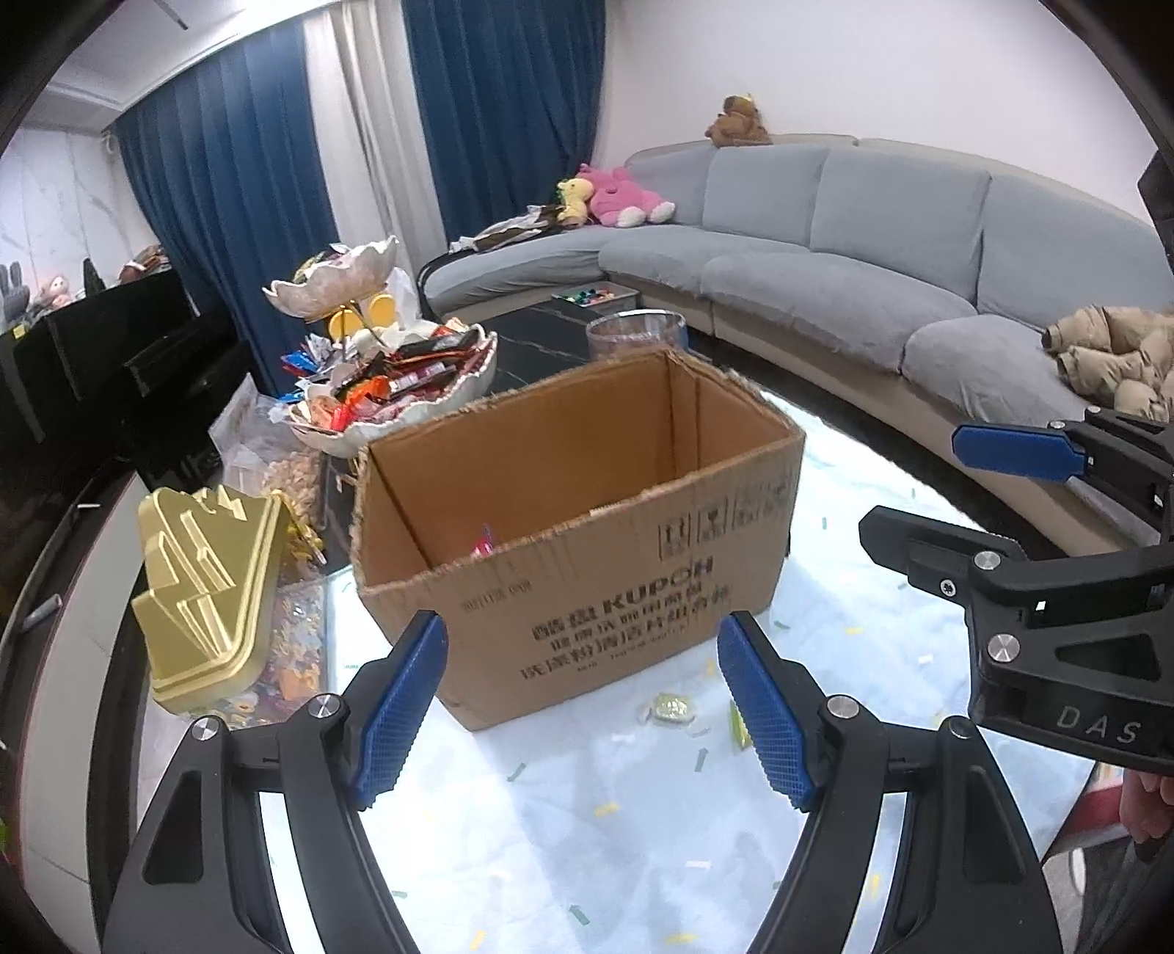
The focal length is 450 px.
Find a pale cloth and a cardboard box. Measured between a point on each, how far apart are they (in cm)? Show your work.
Pale cloth: at (587, 830), depth ≈ 20.8 cm
Cardboard box: at (587, 544), depth ≈ 19.4 cm
Gap across the image ≈ 17.0 cm
Depth gap = 20.8 − 19.4 = 1.4 cm
Distance = √(gap across the image² + depth gap²) = √(17.0² + 1.4²) = 17.1 cm
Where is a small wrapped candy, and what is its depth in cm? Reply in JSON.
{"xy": [673, 709], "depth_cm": 25.5}
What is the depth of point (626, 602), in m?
0.229
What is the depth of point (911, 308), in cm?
76.1
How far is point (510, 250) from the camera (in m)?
1.772
